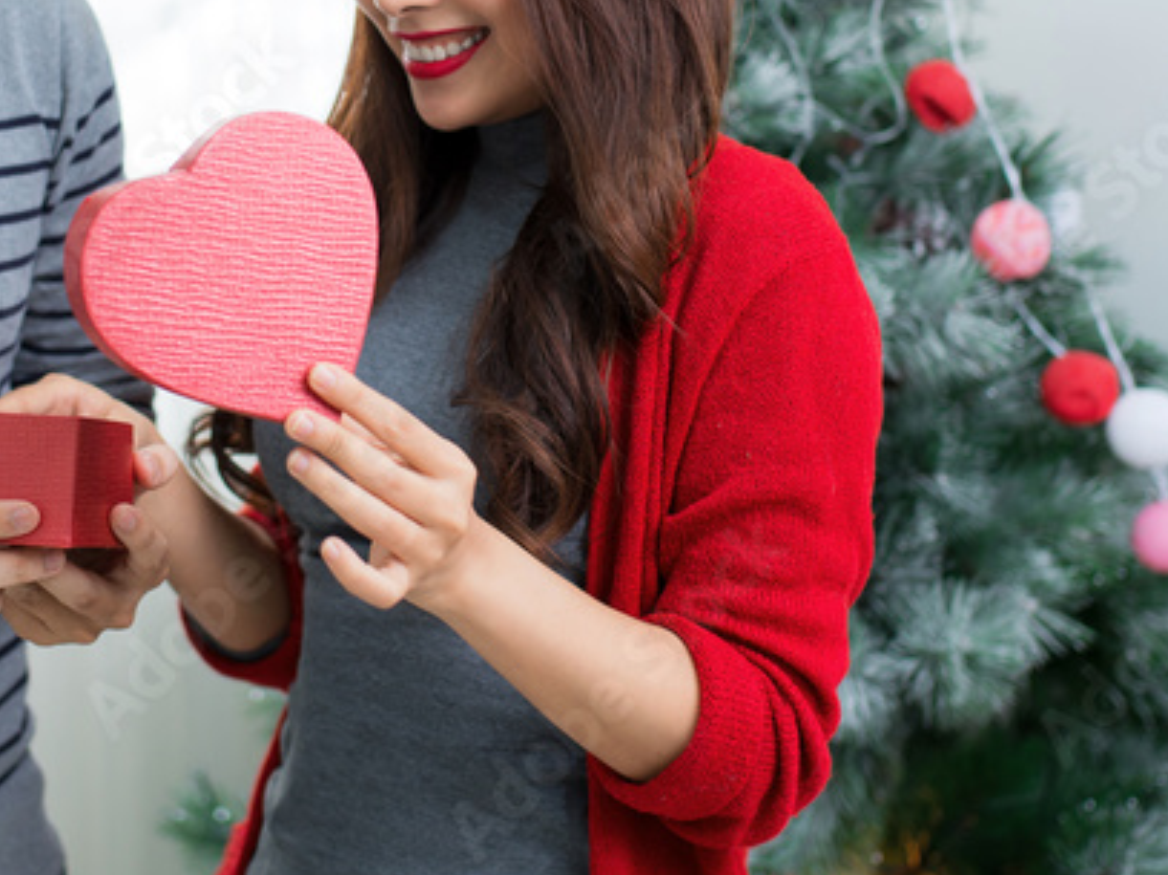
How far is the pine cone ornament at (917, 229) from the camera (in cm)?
197.1
